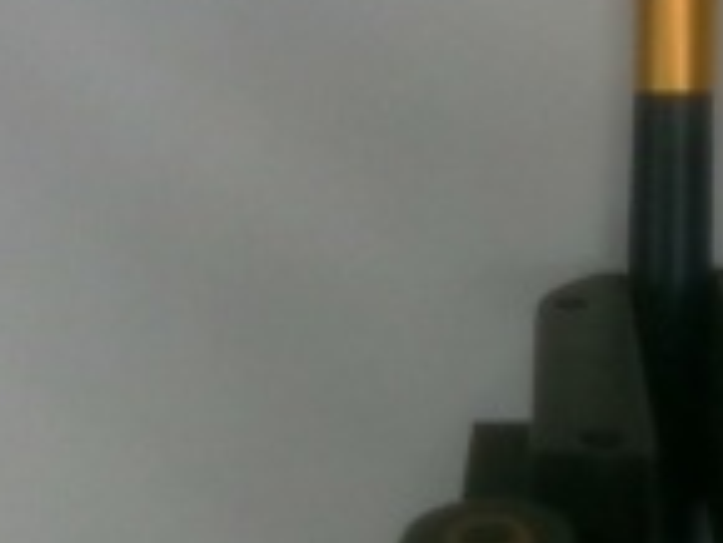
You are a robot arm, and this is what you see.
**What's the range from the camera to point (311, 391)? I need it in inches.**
4.8in

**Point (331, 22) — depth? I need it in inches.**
4.5in

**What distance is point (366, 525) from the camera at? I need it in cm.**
12.4cm

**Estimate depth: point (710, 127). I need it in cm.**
10.5cm

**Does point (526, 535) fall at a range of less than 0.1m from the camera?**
yep

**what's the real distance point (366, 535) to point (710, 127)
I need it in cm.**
5.9cm

